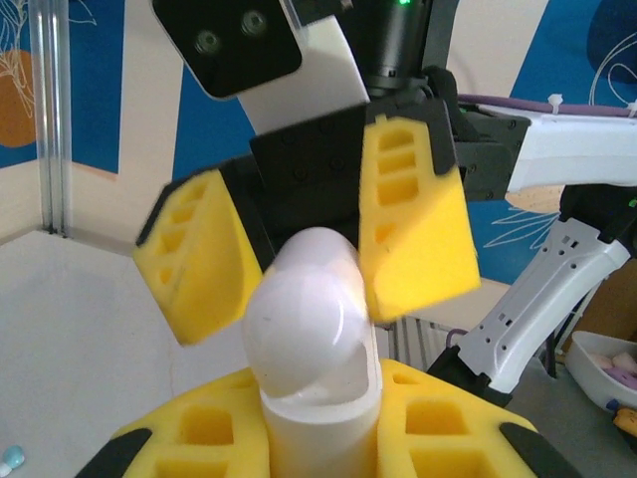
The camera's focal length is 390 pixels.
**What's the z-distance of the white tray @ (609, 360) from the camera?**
The white tray @ (609, 360) lies at roughly 29.0 inches from the camera.

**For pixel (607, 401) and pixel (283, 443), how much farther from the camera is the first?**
The range offset of pixel (607, 401) beyond pixel (283, 443) is 22.9 inches.

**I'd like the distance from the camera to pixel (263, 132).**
The photo places pixel (263, 132) at a depth of 6.2 inches.

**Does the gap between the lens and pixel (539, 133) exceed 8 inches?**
yes

